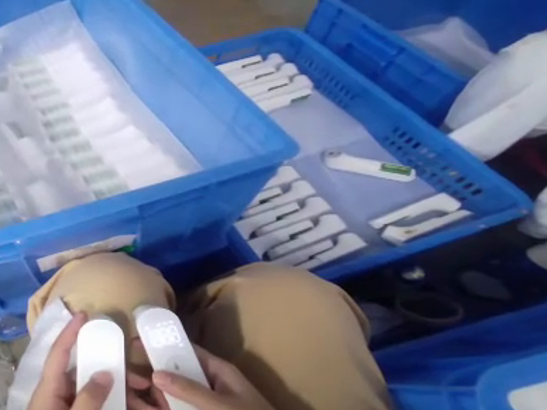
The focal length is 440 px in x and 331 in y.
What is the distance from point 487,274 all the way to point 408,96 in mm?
495

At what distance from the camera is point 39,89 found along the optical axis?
62.8 centimetres

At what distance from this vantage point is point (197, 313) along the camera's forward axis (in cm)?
49.7

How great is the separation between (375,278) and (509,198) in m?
0.259

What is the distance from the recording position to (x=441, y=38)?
1544 millimetres

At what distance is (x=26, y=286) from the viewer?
502 millimetres

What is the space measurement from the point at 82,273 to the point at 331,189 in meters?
0.553

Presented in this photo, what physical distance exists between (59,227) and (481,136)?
78.4 centimetres

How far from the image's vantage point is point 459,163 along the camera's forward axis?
882 mm

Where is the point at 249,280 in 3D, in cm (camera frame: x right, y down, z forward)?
(-2.3, 9.5, 44.7)

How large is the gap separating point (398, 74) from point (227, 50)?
358 millimetres

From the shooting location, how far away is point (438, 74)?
1.006m

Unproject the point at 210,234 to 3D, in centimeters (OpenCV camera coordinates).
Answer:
(-8.0, 5.3, 60.6)

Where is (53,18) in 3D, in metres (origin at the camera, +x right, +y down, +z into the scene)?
(-0.326, -0.400, 0.624)

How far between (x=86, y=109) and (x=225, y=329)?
0.448 meters

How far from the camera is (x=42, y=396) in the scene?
289 mm

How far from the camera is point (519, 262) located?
1.095 metres

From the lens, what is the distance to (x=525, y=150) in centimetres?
132.2
